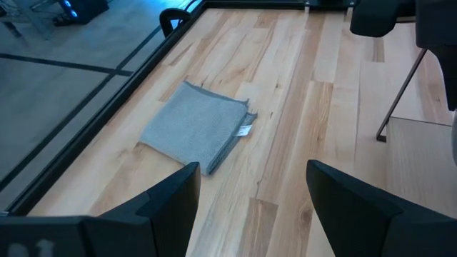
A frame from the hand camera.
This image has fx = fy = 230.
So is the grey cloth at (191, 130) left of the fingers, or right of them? Confirmed: left.
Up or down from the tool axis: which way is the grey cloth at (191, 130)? You'd move down.
